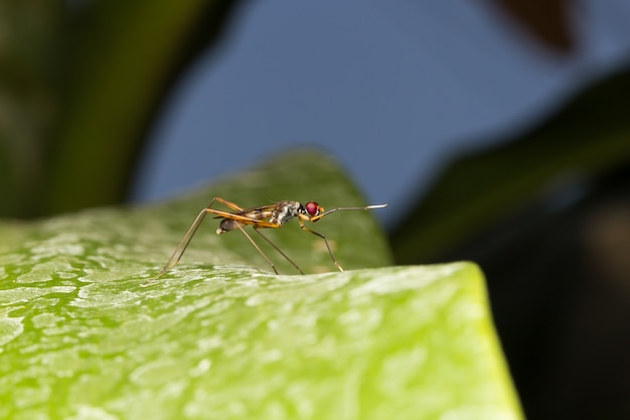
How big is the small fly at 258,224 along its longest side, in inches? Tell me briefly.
Around 0.5 inches long.
